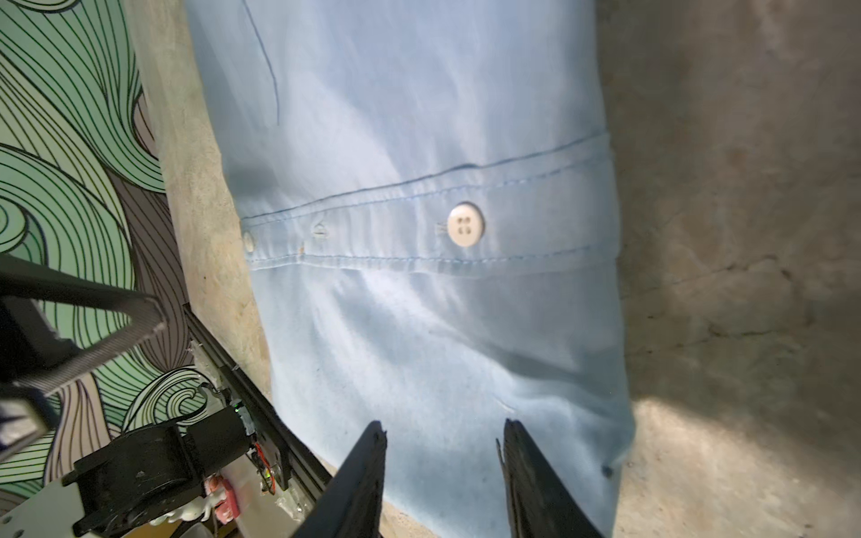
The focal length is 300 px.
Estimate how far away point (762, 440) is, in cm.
8.4
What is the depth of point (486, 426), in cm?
11.0
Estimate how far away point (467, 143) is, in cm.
7.8
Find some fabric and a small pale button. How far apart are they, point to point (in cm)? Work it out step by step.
Fabric: at (387, 110), depth ≈ 9.2 cm
Small pale button: at (464, 217), depth ≈ 8.5 cm
Gap in the image plane ≈ 3.9 cm
Depth gap = 9.2 − 8.5 = 0.7 cm
Total distance = √(gap in the image plane² + depth gap²) = √(3.9² + 0.7²) = 4.0 cm
